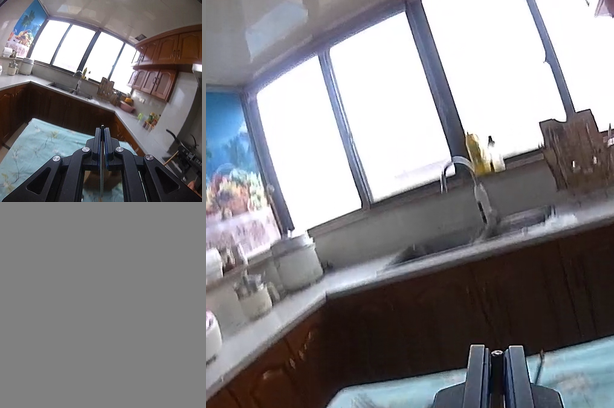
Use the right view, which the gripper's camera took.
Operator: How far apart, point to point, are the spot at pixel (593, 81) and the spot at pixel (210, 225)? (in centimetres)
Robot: 213 centimetres.
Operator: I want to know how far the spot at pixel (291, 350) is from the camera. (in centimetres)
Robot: 132 centimetres.
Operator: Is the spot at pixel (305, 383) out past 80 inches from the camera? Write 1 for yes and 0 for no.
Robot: 0
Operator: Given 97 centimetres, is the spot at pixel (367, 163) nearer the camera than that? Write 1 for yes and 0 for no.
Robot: 0
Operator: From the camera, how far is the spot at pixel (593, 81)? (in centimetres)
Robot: 163 centimetres.
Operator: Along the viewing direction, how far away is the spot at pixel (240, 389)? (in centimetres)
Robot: 104 centimetres.
